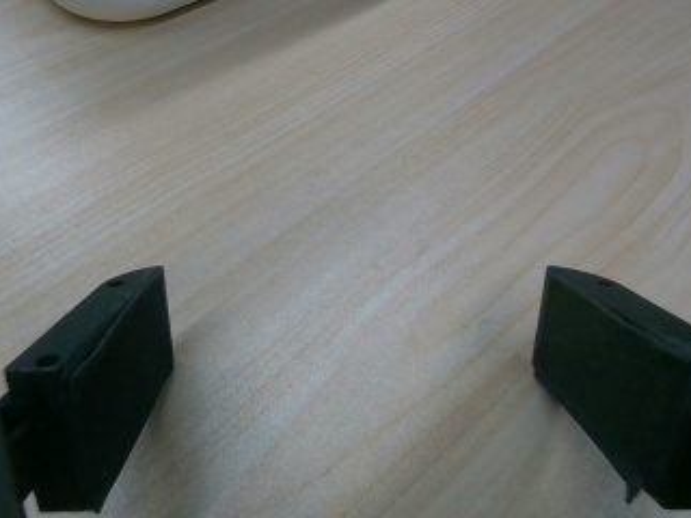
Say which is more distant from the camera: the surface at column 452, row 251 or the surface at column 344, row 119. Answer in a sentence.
My answer is the surface at column 344, row 119.
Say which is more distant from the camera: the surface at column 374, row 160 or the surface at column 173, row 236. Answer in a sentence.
My answer is the surface at column 374, row 160.
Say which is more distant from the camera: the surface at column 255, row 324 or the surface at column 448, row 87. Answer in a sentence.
My answer is the surface at column 448, row 87.
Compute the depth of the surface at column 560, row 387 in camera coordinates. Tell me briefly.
Roughly 9.0 centimeters.
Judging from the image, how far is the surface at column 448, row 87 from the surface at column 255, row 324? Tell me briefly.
About 10.9 centimeters, straight-line.
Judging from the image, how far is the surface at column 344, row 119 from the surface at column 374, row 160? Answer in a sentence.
The distance is about 2.0 centimeters.
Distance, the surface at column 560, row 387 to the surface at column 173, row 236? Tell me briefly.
Straight line: 9.6 centimeters.
